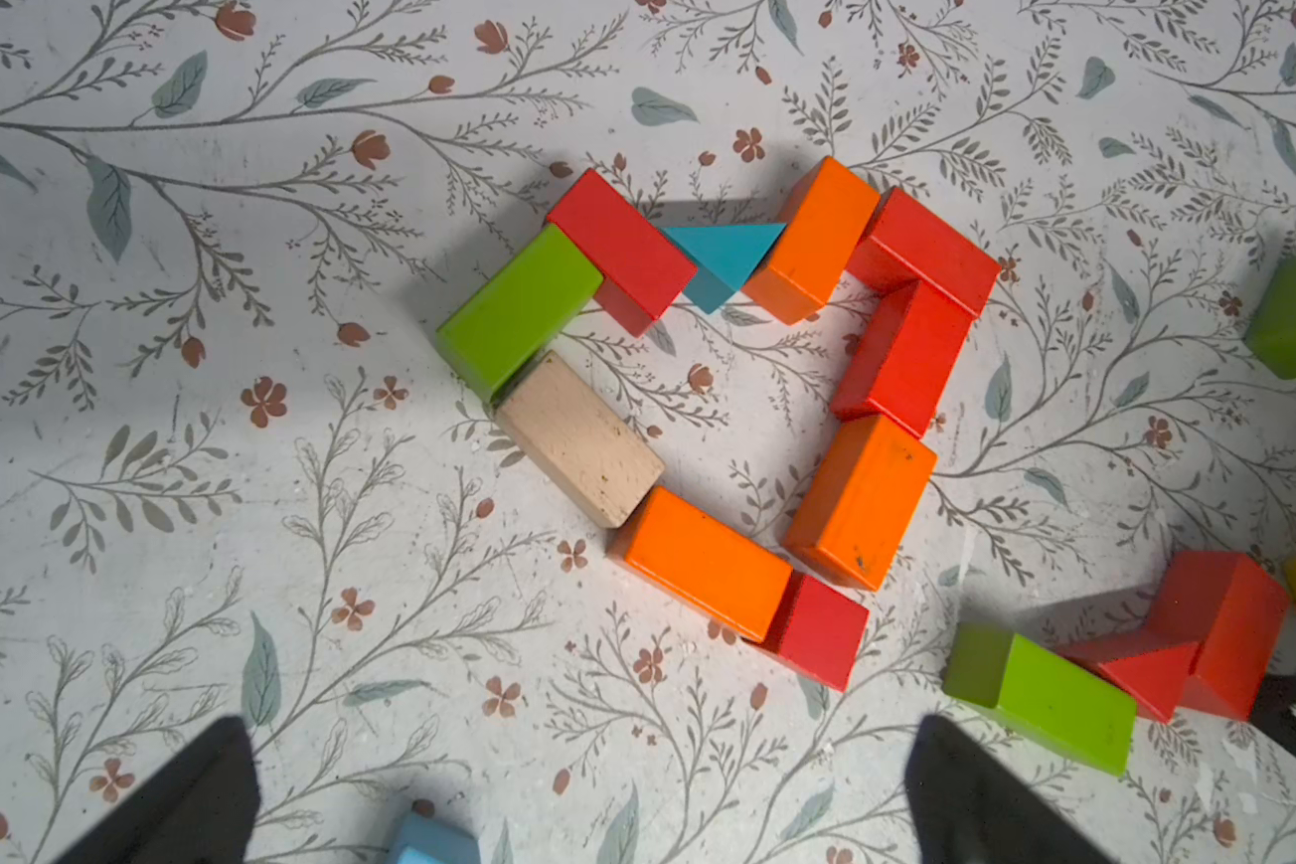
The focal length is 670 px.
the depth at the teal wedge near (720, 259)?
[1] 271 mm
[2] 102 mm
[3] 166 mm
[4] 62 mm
1

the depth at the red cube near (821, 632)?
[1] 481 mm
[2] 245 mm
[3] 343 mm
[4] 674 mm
2

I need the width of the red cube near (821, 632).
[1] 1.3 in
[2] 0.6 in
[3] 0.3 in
1

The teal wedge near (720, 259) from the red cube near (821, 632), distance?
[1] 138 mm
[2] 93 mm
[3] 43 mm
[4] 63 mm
1

